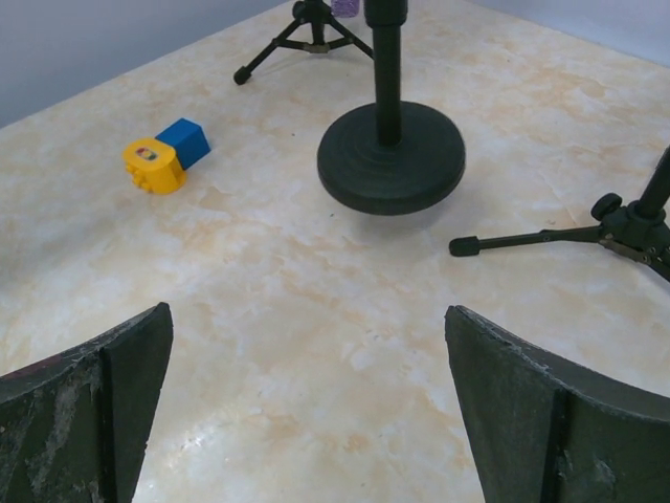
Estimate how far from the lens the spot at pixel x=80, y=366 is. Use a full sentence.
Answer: The camera is separated from the spot at pixel x=80, y=366 by 9 centimeters.
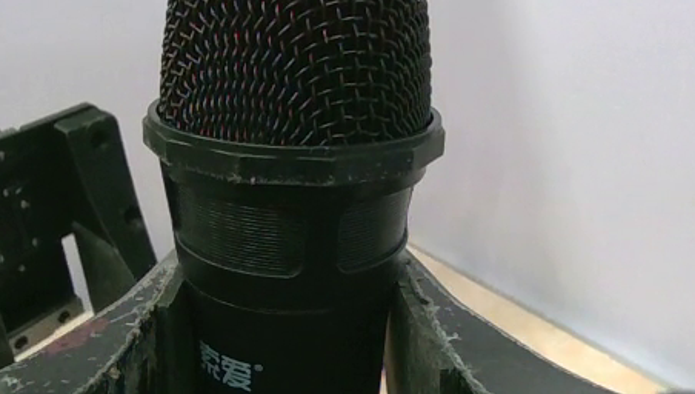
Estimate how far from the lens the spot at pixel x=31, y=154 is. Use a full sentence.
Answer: The camera is separated from the spot at pixel x=31, y=154 by 24 centimeters.
